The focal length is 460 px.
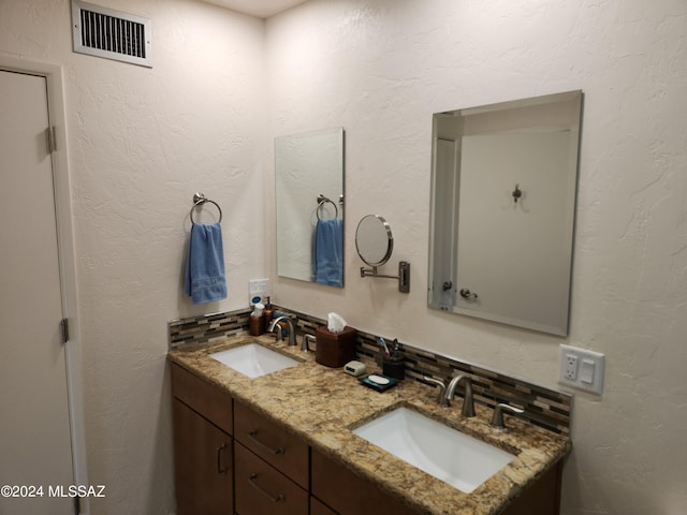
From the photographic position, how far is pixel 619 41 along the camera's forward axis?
47.7 inches

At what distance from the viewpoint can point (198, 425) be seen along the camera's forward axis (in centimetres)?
198

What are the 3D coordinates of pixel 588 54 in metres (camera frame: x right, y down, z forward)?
(0.68, -0.57, 1.27)

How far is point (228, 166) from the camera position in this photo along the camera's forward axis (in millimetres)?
2238

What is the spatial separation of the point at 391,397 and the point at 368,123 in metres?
1.08

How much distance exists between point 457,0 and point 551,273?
0.96m

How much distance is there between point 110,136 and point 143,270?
58 centimetres

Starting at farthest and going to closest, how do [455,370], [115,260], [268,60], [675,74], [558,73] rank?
[268,60], [115,260], [455,370], [558,73], [675,74]

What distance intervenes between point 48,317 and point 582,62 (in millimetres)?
2063

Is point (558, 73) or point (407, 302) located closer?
point (558, 73)

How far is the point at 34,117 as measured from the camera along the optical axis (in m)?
1.70

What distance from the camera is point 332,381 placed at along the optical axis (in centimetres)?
178

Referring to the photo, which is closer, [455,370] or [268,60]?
[455,370]

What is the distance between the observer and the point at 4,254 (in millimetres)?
1680

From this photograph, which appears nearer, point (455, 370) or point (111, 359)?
point (455, 370)

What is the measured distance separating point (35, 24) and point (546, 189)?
190 centimetres

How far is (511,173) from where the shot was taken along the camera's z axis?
1456 millimetres

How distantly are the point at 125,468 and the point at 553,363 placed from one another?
6.13ft

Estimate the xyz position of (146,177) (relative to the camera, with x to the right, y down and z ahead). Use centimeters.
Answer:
(-86, -35, 200)

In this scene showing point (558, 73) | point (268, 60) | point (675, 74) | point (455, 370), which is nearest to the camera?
point (675, 74)

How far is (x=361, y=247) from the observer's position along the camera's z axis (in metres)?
1.89

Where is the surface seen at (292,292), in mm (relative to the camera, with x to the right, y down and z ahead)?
(-260, 178, 2326)

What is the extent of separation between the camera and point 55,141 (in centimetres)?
175
